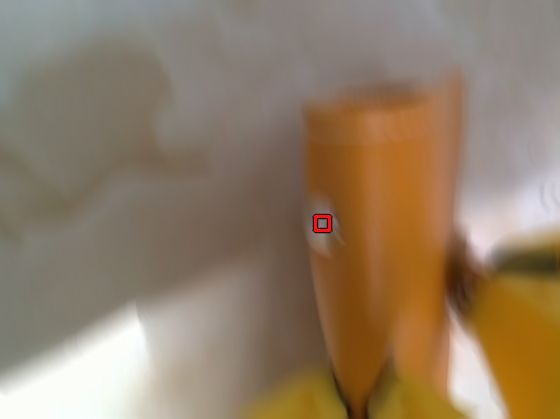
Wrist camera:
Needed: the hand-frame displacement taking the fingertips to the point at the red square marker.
0.006 m left, then 0.035 m up, then 0.001 m forward
